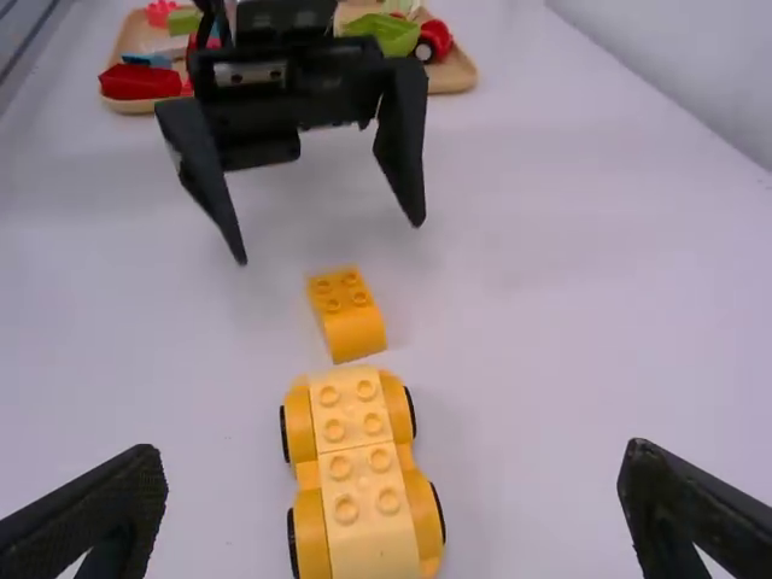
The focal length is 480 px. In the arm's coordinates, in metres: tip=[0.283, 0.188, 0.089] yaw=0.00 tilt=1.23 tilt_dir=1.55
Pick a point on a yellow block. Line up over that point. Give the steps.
Yellow block: pixel (344, 306)
Going straight down, the gripper lands: below the picture
Offset right in the picture ≈ -0.020 m
Offset up in the picture ≈ 0.140 m
Picture right, in the arm's axes = (cos(yaw), sin(yaw)) = (cos(0.00), sin(0.00)) = (1.000, 0.000)
Picture up, in the arm's axes = (-sin(yaw), cos(yaw)) = (0.000, 1.000)
Move = offset right × picture right + offset up × picture up = -0.020 × (1.000, 0.000) + 0.140 × (0.000, 1.000) = (-0.020, 0.140) m
New position = tip + move = (0.283, 0.188) + (-0.020, 0.140) = (0.263, 0.328) m
Distance to move = √((-0.020)² + 0.140²) = 0.141 m
Lined up to begin with (within 0.02 m)? 0.141 ≥ 0.02, so no
